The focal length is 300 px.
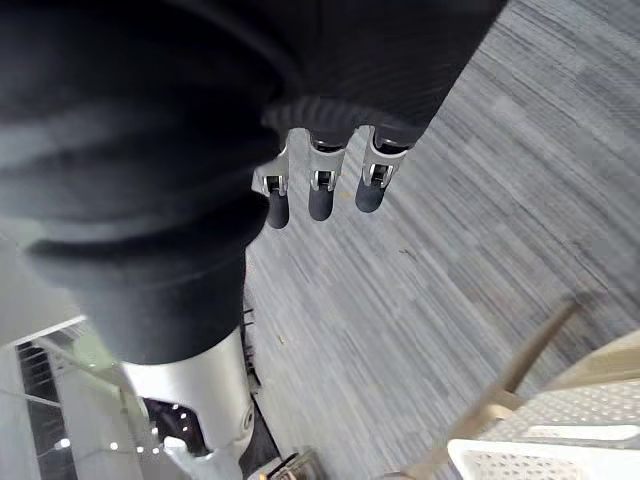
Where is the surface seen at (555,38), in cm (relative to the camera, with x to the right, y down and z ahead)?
(44.1, -38.6, 53.4)

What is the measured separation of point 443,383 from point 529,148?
3.055 feet

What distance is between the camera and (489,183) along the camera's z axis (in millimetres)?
743

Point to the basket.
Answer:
(545,456)

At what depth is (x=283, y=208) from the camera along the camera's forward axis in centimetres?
17.7

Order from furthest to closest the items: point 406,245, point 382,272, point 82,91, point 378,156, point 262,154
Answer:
1. point 382,272
2. point 406,245
3. point 378,156
4. point 262,154
5. point 82,91

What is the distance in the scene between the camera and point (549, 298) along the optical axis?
72.0 centimetres

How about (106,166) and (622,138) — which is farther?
(622,138)

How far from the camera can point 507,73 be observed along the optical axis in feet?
2.04

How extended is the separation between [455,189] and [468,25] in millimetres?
873

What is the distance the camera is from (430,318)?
1117mm

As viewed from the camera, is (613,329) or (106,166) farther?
(613,329)

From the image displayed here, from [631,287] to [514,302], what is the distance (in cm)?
24.9

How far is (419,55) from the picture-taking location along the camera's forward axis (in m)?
0.06

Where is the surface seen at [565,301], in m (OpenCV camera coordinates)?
(0.587, 0.115, 0.693)

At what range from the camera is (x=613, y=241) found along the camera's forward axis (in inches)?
22.63

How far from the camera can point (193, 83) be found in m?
0.04

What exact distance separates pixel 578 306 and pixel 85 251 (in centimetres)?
89.6
